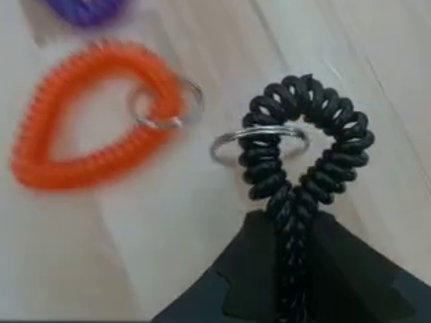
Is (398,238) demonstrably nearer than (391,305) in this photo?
No

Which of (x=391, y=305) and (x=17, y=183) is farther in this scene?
(x=17, y=183)

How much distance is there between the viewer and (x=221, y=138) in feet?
0.492

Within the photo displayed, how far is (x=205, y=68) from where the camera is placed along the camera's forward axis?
15.6 centimetres

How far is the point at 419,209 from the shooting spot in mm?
151

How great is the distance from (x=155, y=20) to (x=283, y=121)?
72mm

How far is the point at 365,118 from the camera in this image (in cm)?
10.9

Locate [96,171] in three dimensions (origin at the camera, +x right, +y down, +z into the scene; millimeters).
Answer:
(-37, 3, 144)

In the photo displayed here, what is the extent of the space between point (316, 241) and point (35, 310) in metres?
0.096

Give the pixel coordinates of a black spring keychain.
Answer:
(298, 157)

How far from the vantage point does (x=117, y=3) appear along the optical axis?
0.154 metres

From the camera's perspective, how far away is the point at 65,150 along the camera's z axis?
149 millimetres

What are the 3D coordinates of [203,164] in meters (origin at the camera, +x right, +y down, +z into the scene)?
(-0.004, 0.001, 0.150)

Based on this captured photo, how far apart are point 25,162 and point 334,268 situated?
0.340ft

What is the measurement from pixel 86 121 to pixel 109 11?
1.51 inches

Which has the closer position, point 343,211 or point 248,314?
point 248,314

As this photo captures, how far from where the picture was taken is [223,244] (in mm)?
147

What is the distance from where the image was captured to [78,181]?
144 millimetres
